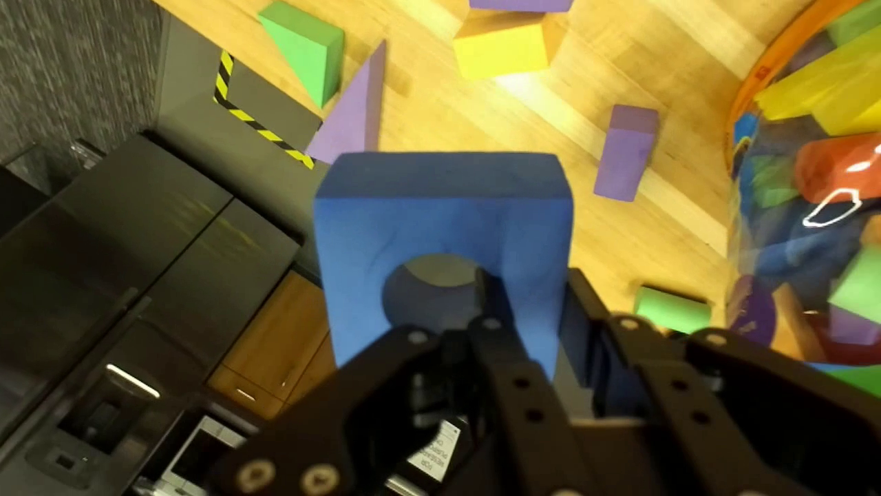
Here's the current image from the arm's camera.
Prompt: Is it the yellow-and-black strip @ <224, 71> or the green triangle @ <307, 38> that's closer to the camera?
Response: the green triangle

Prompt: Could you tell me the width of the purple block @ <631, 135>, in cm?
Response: 3.7 centimetres

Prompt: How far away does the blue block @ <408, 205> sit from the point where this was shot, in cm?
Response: 14.5 centimetres

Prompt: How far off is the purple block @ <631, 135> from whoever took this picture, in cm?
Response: 41.6 centimetres

